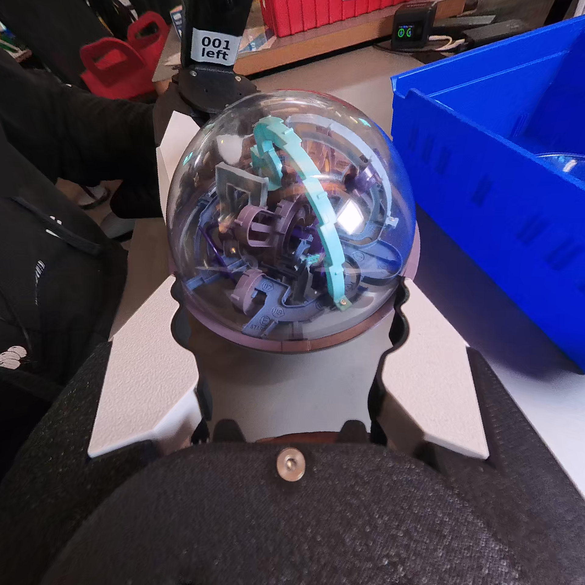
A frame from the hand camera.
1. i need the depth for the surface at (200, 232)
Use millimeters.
about 121 mm
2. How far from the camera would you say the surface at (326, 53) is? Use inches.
about 23.9 in
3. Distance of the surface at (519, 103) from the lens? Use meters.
about 0.286 m
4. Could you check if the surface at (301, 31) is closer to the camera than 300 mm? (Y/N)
N
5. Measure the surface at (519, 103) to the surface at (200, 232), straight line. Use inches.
about 15.7 in
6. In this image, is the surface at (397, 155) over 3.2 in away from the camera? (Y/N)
Y
